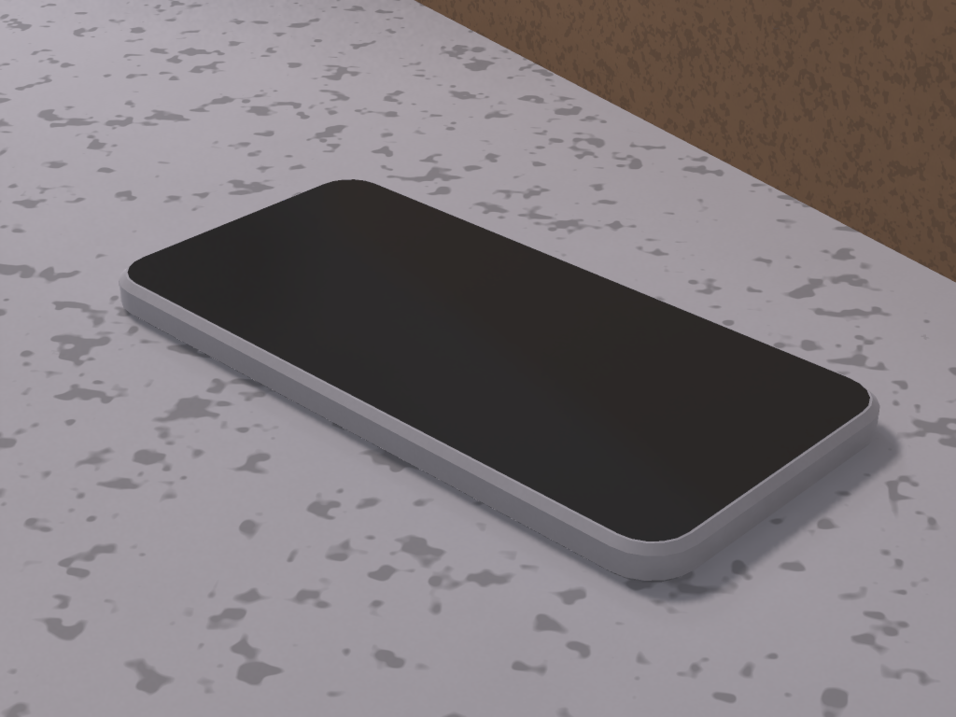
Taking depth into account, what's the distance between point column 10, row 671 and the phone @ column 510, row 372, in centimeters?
about 11.1 cm
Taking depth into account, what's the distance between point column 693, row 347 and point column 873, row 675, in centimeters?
about 9.1 cm
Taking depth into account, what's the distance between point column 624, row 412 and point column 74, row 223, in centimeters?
about 15.6 cm
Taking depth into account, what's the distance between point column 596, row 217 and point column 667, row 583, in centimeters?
about 14.2 cm
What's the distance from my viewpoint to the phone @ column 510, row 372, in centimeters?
about 33.7 cm
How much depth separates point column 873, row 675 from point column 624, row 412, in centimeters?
about 5.2 cm
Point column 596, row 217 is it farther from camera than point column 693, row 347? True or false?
true
